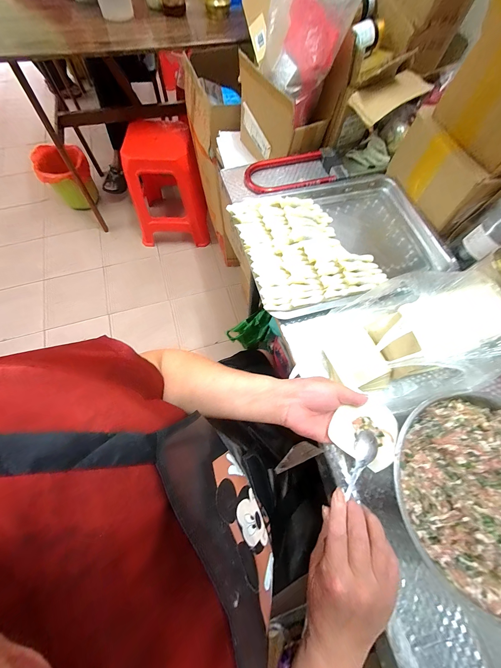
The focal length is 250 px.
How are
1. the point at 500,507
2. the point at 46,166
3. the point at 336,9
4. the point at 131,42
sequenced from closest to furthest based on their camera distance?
the point at 500,507 < the point at 336,9 < the point at 131,42 < the point at 46,166

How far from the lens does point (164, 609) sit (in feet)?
0.55

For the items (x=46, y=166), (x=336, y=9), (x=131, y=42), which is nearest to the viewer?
(x=336, y=9)

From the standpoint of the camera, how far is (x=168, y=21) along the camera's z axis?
895mm

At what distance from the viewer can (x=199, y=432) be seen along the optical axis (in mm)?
275

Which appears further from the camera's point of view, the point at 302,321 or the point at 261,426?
the point at 261,426

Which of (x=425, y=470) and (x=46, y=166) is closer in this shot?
(x=425, y=470)

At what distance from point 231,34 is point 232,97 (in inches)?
10.15

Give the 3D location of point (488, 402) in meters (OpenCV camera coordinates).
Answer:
(0.316, 0.091, 0.334)

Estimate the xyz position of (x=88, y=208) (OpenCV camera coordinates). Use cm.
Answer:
(-93.1, -72.3, 144.7)

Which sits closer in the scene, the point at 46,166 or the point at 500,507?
the point at 500,507

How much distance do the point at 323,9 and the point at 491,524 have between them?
808 mm

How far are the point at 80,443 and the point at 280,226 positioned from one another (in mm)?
460

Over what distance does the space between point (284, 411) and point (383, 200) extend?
1.746ft

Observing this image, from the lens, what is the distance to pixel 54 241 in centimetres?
137.1

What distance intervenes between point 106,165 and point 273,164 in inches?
62.27

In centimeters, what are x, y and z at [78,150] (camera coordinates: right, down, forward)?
(-86.3, -92.1, 126.3)

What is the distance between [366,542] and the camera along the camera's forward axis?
239 mm

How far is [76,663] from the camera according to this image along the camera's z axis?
0.13 metres

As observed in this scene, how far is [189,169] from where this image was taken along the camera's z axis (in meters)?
1.11

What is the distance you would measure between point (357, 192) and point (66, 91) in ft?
7.56

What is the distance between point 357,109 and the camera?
0.52 metres

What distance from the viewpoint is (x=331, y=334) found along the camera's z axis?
43.5cm
